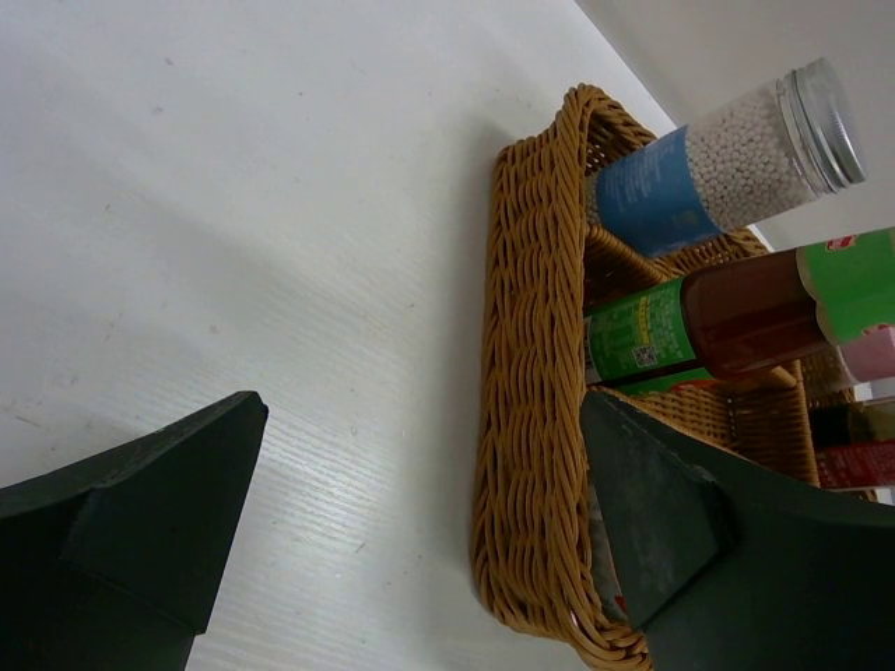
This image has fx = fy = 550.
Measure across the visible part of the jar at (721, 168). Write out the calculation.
Real size ≈ 5.5 cm
Endpoints: (700, 120), (746, 224)
Apparent size = √((746 - 700)² + (224 - 120)²) = 114 px
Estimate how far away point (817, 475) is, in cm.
37.4
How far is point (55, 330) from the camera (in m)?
0.166
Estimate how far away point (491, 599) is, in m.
0.237
